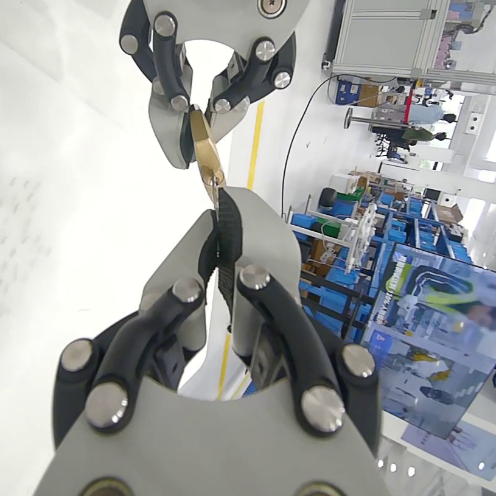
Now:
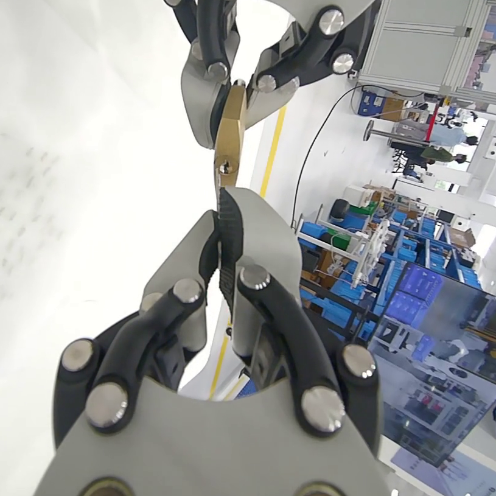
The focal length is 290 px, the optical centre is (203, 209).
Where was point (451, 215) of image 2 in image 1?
[437, 193]
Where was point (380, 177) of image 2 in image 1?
[365, 162]
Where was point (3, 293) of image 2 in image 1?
[2, 309]
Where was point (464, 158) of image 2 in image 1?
[444, 135]
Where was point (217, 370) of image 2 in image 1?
[223, 366]
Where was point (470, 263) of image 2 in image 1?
[459, 237]
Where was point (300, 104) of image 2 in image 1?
[278, 100]
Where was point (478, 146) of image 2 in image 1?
[457, 123]
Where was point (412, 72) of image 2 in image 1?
[383, 58]
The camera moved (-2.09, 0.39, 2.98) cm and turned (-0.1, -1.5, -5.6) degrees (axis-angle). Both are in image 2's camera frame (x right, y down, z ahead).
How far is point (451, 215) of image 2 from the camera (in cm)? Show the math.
Match in image 1: (437, 193)
Lens distortion: too large to triangulate
Depth by eye ≈ 557.0 cm
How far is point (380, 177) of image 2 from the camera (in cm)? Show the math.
Match in image 1: (365, 162)
Lens distortion: small
Corrected for the turn = (365, 162) rotated by (0.1, 1.5, 5.6) degrees = (379, 177)
Disparity in x = 379 - 380 = -1 px, too small to triangulate
Depth by eye ≈ 618.3 cm
